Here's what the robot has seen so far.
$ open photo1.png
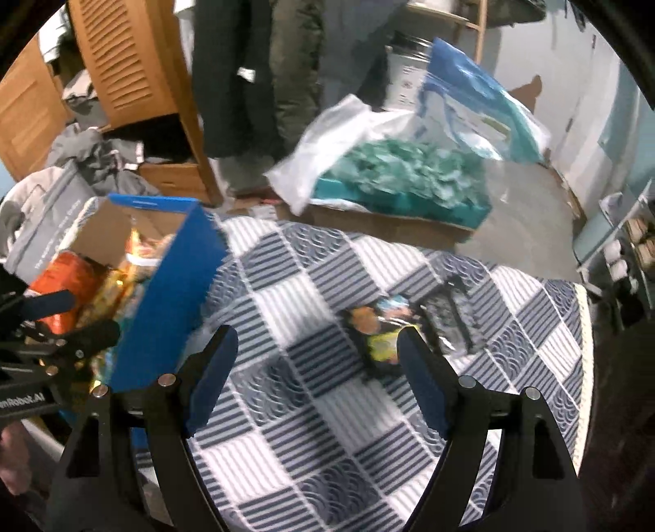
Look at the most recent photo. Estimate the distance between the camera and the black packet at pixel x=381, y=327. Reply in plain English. The black packet at pixel x=381, y=327 sits 27.2 cm from the camera.
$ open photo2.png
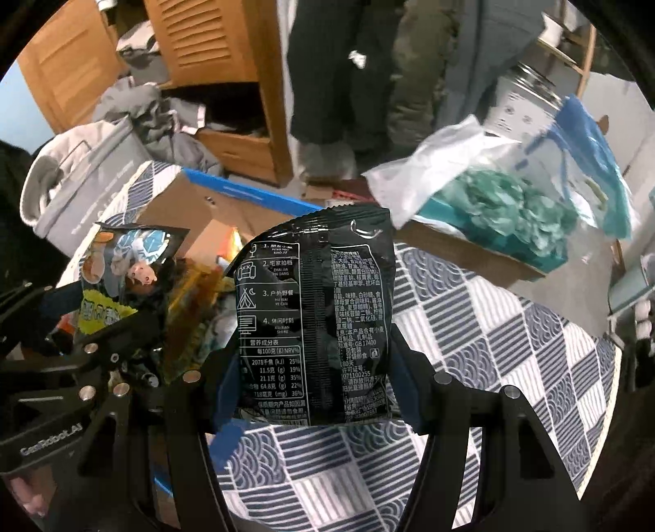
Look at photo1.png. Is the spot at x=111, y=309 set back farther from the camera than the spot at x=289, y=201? no
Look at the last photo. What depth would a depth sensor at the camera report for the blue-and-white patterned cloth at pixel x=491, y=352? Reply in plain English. From where the picture was taken, the blue-and-white patterned cloth at pixel x=491, y=352 is about 26.6 cm away.
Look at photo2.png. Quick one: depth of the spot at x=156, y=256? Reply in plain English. The distance between the lens and the spot at x=156, y=256 is 12.3 cm.
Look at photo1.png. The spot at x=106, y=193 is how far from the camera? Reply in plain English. The spot at x=106, y=193 has a depth from the camera of 67.8 cm.
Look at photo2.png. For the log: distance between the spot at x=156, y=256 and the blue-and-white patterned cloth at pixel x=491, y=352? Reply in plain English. The real-world distance between the spot at x=156, y=256 and the blue-and-white patterned cloth at pixel x=491, y=352 is approximately 37.8 cm.
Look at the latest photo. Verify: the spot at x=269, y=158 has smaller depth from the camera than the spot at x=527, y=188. no
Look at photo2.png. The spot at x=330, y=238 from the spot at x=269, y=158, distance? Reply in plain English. Going straight from the spot at x=330, y=238 to the spot at x=269, y=158 covers 75.1 cm.
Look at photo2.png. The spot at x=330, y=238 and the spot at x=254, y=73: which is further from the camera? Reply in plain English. Of the spot at x=330, y=238 and the spot at x=254, y=73, the more distant from the viewpoint is the spot at x=254, y=73.
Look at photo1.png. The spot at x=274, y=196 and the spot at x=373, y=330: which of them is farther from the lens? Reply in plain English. Comparing the spot at x=274, y=196 with the spot at x=373, y=330, the object at greater depth is the spot at x=274, y=196.
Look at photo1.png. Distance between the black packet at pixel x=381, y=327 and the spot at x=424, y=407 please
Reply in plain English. The 3D distance between the black packet at pixel x=381, y=327 and the spot at x=424, y=407 comes to 20.0 cm.
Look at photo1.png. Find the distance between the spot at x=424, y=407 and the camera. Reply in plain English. The distance from the camera to the spot at x=424, y=407 comes out to 7.5 cm.
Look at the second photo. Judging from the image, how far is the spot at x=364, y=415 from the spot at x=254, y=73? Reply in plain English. Measured point to point, the spot at x=364, y=415 and the spot at x=254, y=73 are 70.7 cm apart.
